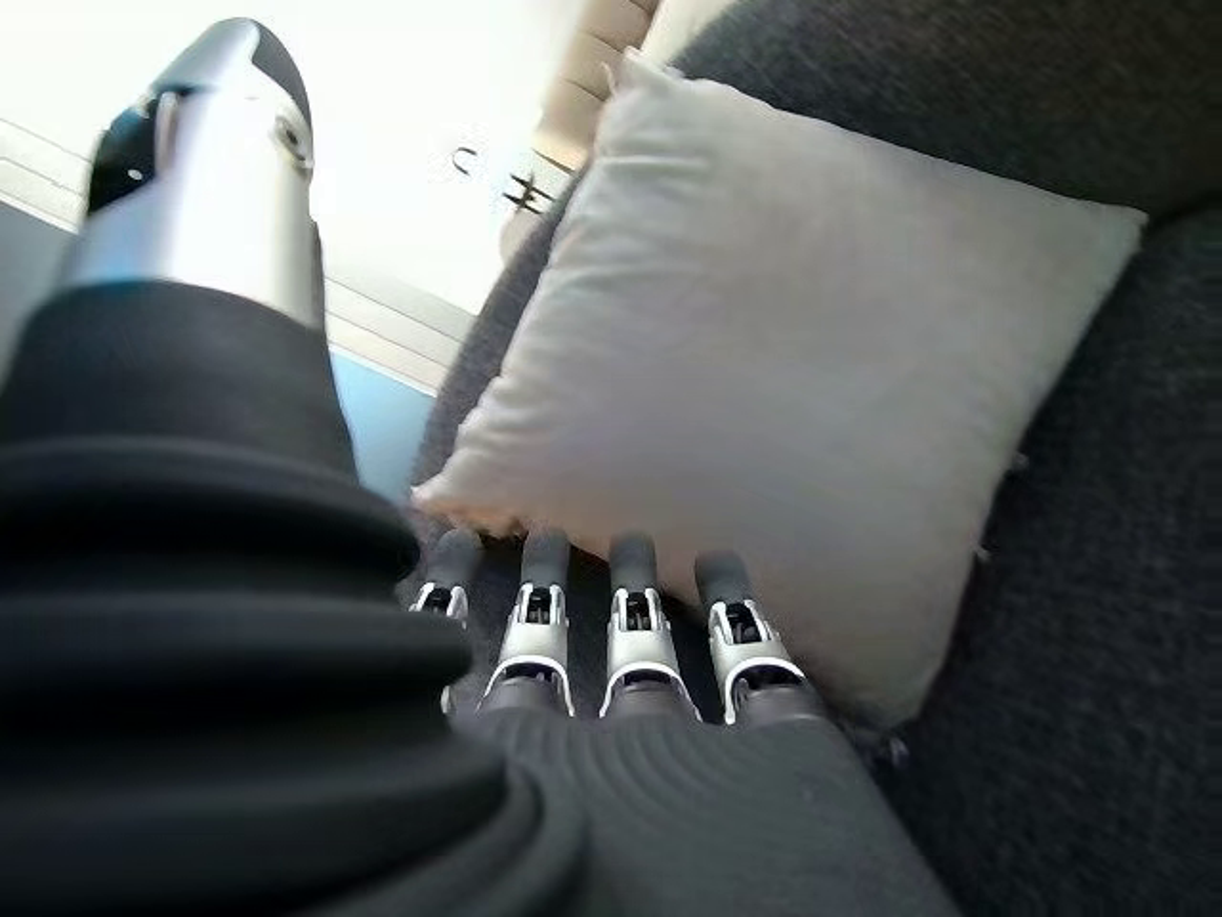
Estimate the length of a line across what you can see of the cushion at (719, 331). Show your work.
True span: about 33.4 cm
Edges: (554, 253), (1004, 468)
Apparent span = sqrt((1004 - 554)^2 + (468 - 253)^2) = 499 px
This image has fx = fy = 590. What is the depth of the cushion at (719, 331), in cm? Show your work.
Depth = focal length * true span / apparent span = 590 * 33.4 / 499 = 39.5 cm
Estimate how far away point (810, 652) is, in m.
0.411
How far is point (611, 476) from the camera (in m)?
0.415
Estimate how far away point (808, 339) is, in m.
0.397
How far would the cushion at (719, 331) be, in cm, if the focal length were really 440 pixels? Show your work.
Depth = focal length * true span / apparent span = 440 * 33.4 / 499 = 29.5 cm
